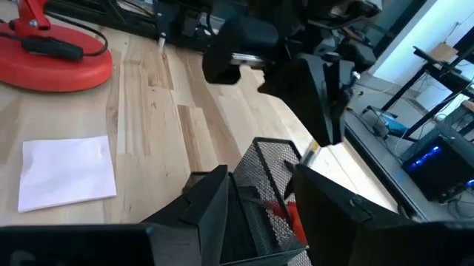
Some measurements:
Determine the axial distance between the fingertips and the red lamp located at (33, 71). 20 cm
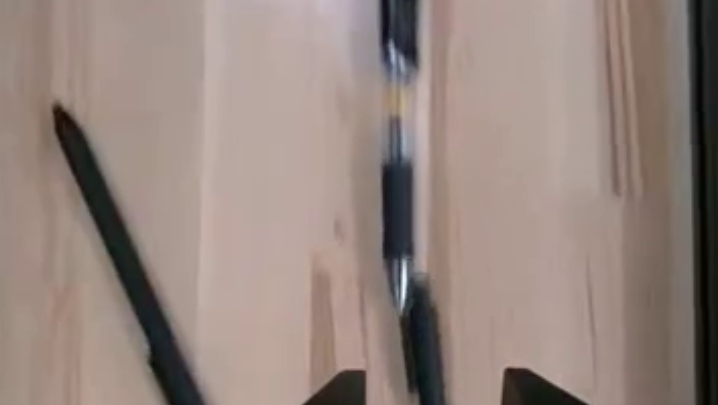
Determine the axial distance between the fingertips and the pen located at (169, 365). 12 cm
